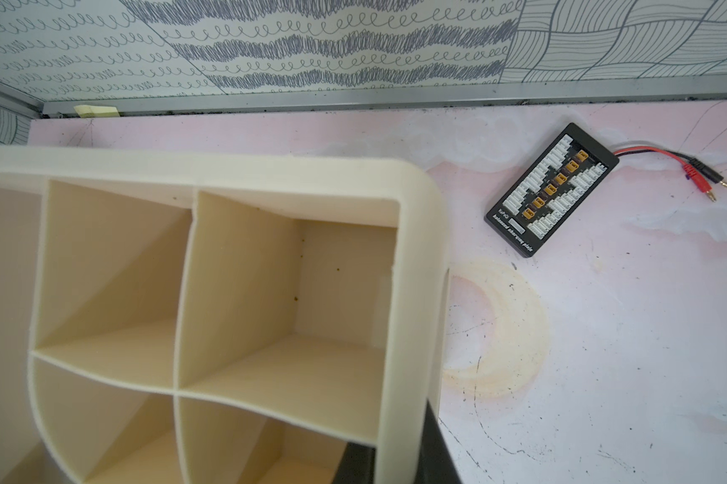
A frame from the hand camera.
the depth at the black connector board located at (526, 215)? Round it. Tell me briefly.
Roughly 32 centimeters from the viewpoint.
How big is the black connector board located at (526, 215) along its longest side? Round it. Answer in a sentence.
I make the black connector board located at (526, 215) about 14 centimeters.
